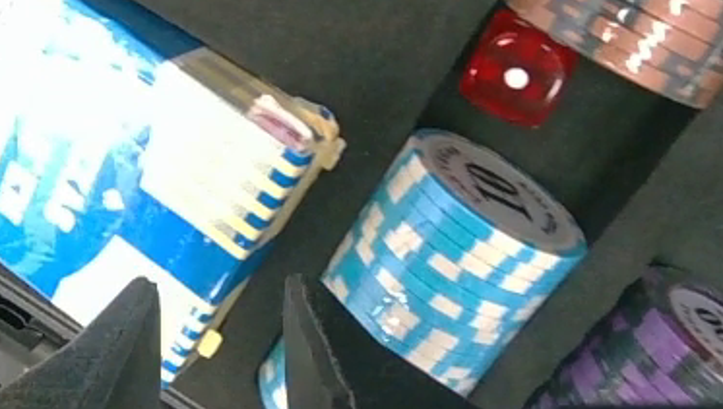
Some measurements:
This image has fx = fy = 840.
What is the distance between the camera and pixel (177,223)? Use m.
Approx. 0.167 meters

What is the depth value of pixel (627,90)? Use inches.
Approx. 7.0 inches

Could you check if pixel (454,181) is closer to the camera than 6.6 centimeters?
No

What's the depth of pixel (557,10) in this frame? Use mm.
Approx. 142 millimeters

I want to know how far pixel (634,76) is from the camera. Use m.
Approx. 0.140 meters

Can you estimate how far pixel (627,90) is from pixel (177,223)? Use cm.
Approx. 9.5 centimeters

